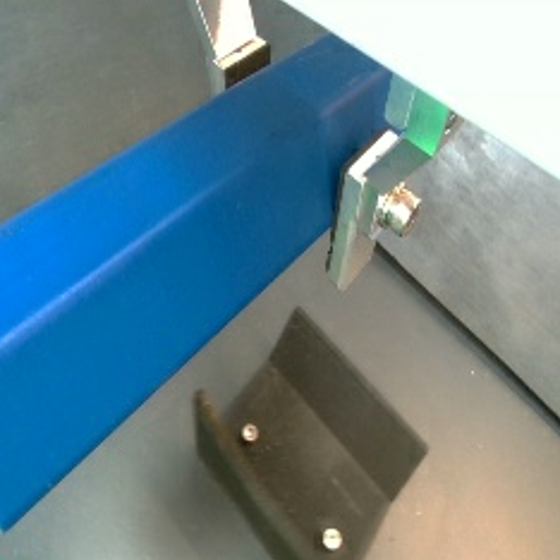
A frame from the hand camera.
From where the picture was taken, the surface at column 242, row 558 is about 240 millimeters away.
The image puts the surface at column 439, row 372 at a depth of 328 millimeters.
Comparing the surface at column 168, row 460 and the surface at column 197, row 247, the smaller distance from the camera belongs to the surface at column 197, row 247.
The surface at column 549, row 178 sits 325 millimeters from the camera.
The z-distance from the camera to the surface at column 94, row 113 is 344 millimeters.
